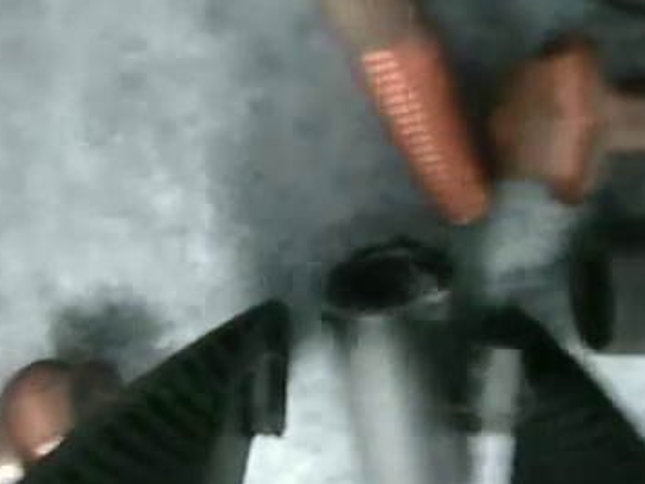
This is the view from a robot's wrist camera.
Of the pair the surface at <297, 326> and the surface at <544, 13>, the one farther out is the surface at <297, 326>.
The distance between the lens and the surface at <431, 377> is twelve centimetres.
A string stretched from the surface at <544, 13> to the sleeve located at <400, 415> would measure six centimetres.
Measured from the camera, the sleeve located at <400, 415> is twelve centimetres away.
